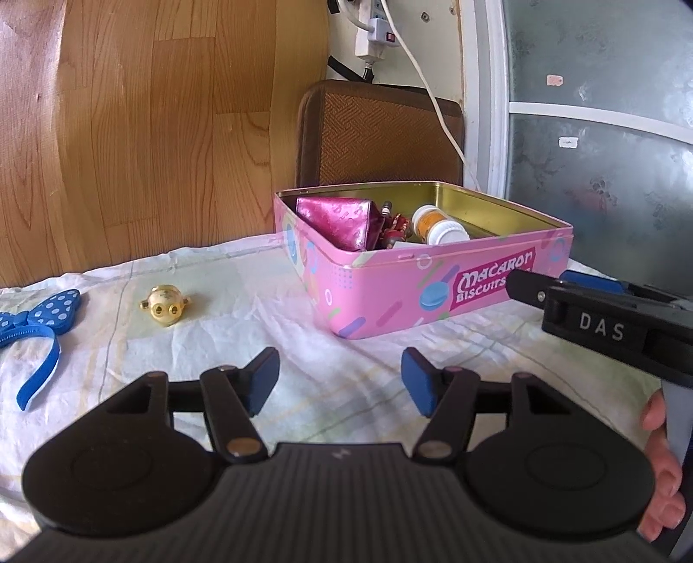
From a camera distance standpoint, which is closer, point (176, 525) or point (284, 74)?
point (176, 525)

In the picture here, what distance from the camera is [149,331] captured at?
24.5 centimetres

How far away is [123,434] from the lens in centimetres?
5.6

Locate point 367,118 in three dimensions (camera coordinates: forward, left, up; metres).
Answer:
(0.480, -0.048, 0.262)

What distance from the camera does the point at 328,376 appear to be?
198 millimetres

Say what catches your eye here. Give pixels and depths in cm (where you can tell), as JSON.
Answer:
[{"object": "wood panel", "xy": [152, 130], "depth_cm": 35.2}, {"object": "open pink Macaron biscuit tin", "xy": [390, 299], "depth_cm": 23.9}, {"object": "brown woven cushion", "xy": [381, 134], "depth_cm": 50.4}, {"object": "white-capped pill bottle", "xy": [438, 226], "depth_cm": 36.1}, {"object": "white cable", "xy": [437, 108]}, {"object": "small red figurine", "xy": [395, 228], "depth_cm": 41.9}]

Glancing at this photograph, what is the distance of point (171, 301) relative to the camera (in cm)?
25.7

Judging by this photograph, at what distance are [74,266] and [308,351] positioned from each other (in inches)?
15.99

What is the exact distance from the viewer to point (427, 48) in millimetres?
507

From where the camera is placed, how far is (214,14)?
31.6 centimetres

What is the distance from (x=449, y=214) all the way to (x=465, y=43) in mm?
400

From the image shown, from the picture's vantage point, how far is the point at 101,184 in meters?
0.345

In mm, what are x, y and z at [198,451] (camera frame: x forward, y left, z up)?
(56, 29, -36)

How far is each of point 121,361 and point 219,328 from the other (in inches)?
3.53

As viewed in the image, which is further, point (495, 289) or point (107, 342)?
point (495, 289)

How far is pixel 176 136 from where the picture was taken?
0.375m

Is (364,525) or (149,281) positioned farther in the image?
(149,281)

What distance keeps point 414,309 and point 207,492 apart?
221 millimetres
